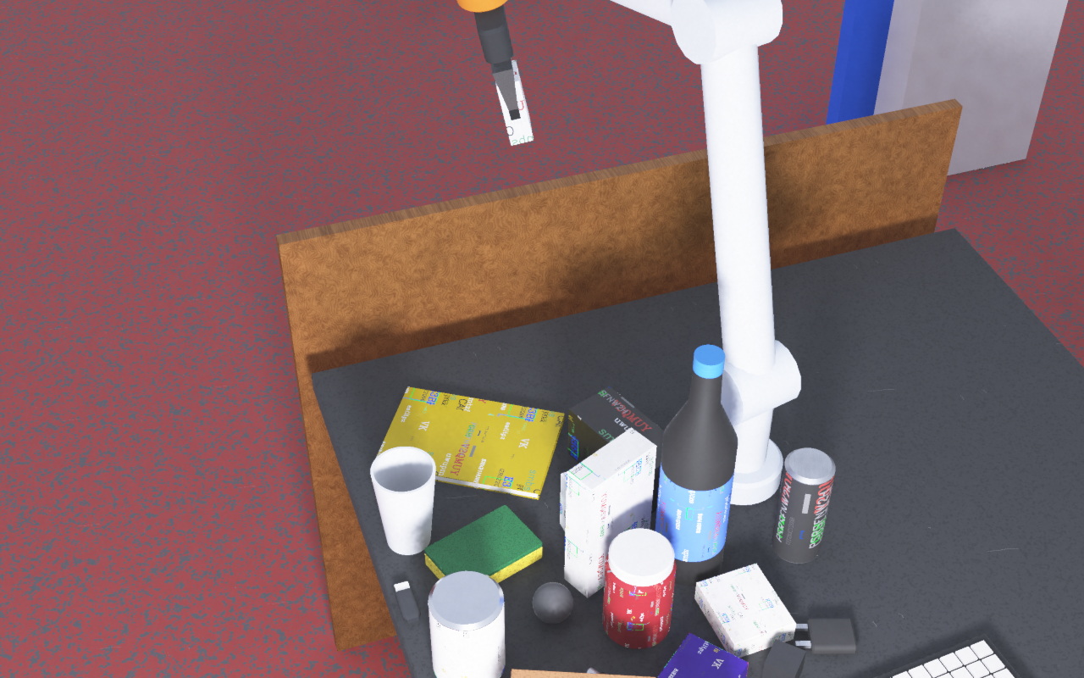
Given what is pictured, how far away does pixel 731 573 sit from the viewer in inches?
61.56

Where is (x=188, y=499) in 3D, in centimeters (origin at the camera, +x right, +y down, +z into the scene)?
(-60.9, 27.6, 253.4)

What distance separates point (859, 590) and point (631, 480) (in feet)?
0.95

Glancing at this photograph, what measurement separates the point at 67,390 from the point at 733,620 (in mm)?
1641

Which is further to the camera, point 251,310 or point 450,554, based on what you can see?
point 251,310

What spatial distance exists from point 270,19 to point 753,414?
8.329 feet

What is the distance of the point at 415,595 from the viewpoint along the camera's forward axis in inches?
62.01

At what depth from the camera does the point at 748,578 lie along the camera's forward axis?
1559 mm

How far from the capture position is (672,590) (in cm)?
148.9

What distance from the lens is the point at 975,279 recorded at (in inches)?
77.98

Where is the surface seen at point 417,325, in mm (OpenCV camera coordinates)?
(-162, -17, 1923)

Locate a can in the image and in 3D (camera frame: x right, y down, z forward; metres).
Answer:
(803, 504), at (0.274, 0.174, 1.543)

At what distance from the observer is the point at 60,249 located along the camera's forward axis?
305.3 centimetres

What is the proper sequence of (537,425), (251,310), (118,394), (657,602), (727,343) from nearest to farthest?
1. (657,602)
2. (727,343)
3. (537,425)
4. (118,394)
5. (251,310)

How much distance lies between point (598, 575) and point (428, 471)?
21.2cm

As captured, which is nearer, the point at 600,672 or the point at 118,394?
the point at 600,672

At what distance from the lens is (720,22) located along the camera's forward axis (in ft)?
4.48

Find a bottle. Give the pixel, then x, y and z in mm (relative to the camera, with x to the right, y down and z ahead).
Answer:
(698, 474), at (156, 135, 1471)

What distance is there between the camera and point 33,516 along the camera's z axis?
8.213 ft
